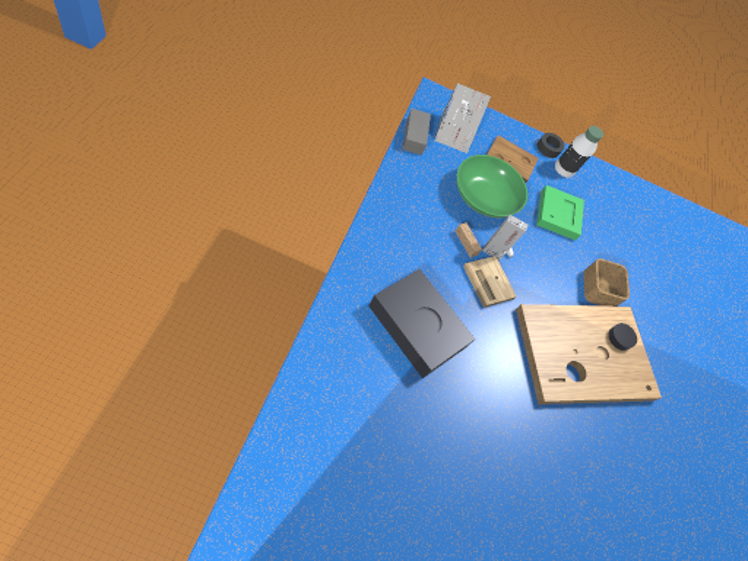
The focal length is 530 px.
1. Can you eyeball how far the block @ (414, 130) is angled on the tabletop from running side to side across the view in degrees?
approximately 82°
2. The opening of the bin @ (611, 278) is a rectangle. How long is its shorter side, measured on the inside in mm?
approximately 55 mm
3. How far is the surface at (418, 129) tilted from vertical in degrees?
approximately 90°
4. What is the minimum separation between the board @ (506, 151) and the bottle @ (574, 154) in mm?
approximately 40 mm
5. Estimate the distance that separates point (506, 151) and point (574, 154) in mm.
approximately 128 mm
